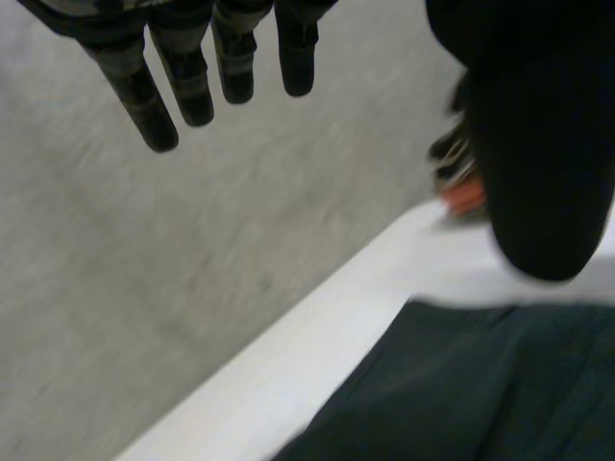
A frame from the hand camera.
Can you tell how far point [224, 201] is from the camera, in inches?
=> About 27.6 inches
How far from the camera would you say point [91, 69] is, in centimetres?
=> About 61.3 centimetres
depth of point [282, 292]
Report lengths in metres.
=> About 0.735 metres
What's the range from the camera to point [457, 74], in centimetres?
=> About 117.0 centimetres
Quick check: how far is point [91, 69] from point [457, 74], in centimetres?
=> About 101.8 centimetres
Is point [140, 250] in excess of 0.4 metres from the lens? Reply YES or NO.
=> YES
